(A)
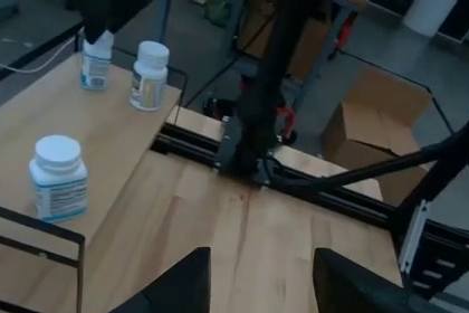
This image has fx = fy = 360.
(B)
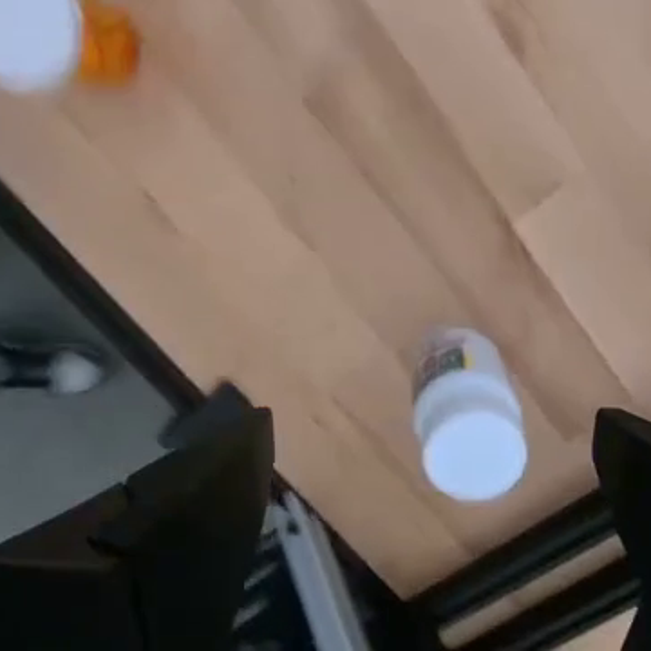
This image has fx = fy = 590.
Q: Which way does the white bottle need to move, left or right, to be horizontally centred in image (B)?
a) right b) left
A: b
